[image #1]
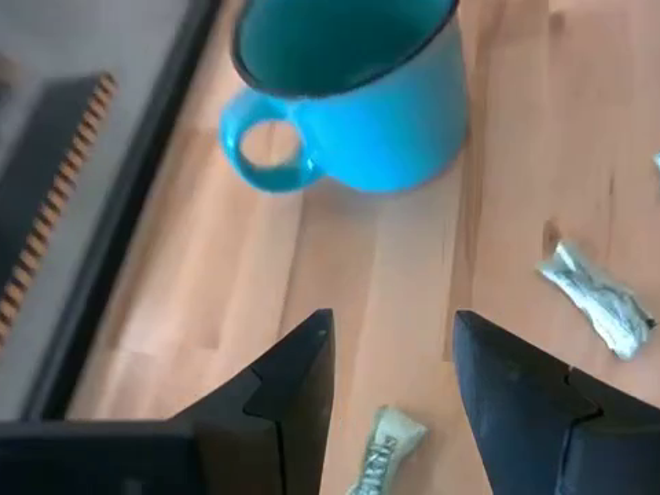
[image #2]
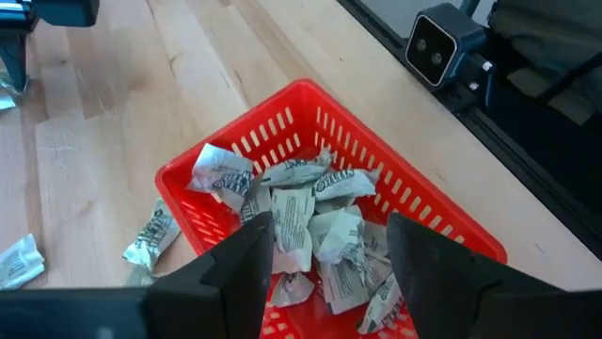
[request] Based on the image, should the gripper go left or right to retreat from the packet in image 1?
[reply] Left
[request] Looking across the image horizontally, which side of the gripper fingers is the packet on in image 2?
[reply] Left
